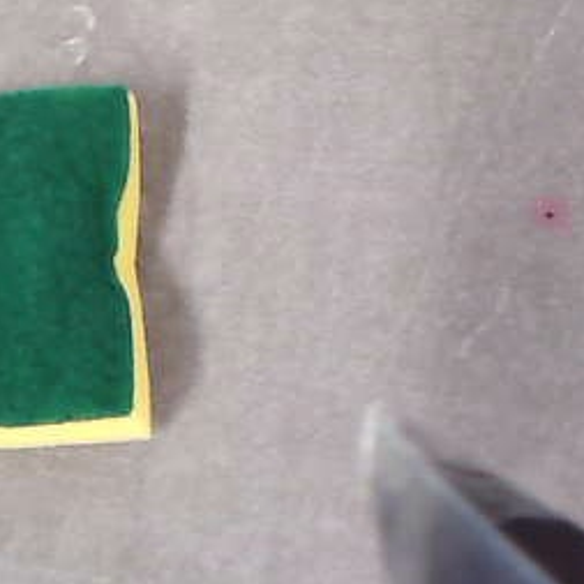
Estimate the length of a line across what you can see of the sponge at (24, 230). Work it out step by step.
Physical size ≈ 10.2 cm
Edge pixels: (19, 93), (33, 444)
Size in the image = √((33 - 19)² + (444 - 93)²) = 351 px
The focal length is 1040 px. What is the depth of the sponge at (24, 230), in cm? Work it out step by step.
Distance = focal length · physical size / size in the image = 1040 · 10.2 / 351 = 30.2 cm
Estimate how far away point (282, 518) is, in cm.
28.7
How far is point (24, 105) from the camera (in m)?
0.308
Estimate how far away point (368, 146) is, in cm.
31.2
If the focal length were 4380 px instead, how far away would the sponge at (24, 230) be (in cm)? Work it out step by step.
Distance = focal length · physical size / size in the image = 4380 · 10.2 / 351 = 127.3 cm
